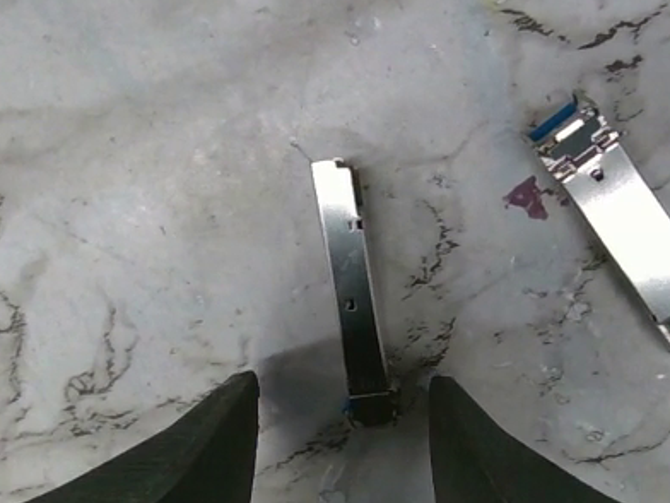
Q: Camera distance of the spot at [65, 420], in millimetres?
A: about 166 millimetres
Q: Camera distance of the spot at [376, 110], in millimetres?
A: about 142 millimetres
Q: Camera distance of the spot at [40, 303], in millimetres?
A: about 161 millimetres
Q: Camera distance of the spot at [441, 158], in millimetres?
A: about 141 millimetres
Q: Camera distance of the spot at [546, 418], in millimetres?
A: about 147 millimetres
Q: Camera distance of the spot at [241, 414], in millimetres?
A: about 129 millimetres
